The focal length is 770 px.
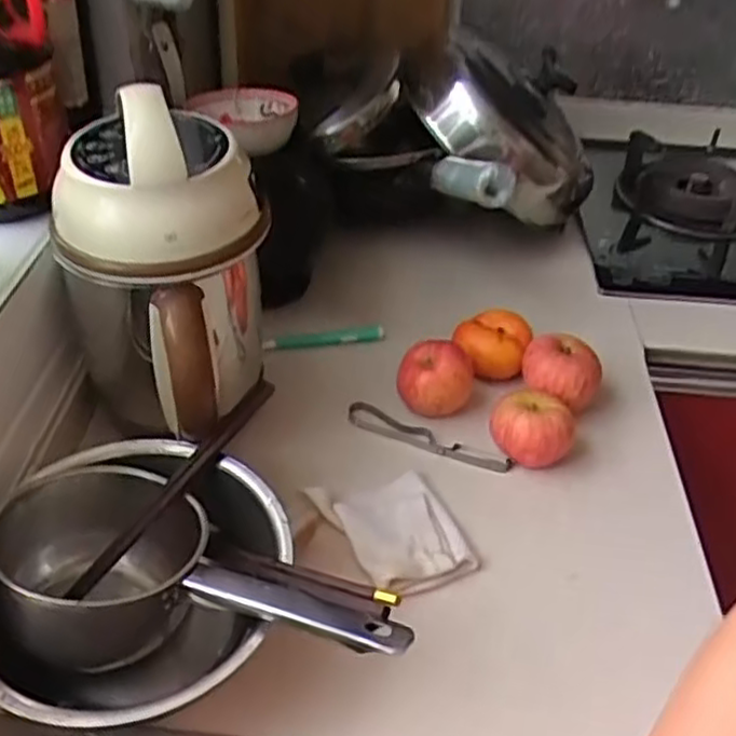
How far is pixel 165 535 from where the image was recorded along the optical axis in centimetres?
57.0

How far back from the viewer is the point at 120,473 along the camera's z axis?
22.89 inches

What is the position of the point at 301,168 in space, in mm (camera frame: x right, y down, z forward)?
(-75, -226, 874)

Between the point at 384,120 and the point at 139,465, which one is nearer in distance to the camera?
the point at 139,465

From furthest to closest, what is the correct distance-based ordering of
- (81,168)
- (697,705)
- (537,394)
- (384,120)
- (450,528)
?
(384,120)
(537,394)
(450,528)
(81,168)
(697,705)

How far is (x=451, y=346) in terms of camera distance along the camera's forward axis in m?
0.733

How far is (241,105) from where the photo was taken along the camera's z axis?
0.881 m

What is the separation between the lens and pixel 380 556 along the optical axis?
601mm

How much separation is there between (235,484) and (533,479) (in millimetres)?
269

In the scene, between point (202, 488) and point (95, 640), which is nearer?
point (95, 640)

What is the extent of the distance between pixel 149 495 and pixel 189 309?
0.475 ft

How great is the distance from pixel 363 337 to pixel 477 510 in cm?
26.0

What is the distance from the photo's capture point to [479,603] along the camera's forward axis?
0.600m

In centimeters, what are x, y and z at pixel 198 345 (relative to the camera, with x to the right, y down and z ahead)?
(-12.8, -1.7, 58.1)

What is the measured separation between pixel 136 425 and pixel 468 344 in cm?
33.3

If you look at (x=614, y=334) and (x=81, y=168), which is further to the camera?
(x=614, y=334)

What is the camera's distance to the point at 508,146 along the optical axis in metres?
0.951

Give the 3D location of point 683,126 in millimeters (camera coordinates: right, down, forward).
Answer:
(539, -412, 1315)

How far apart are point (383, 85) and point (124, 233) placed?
0.638 metres

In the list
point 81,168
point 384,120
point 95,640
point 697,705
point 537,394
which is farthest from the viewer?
point 384,120

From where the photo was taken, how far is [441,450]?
719mm

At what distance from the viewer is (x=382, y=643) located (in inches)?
17.56

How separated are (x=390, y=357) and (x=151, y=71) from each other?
1.387ft
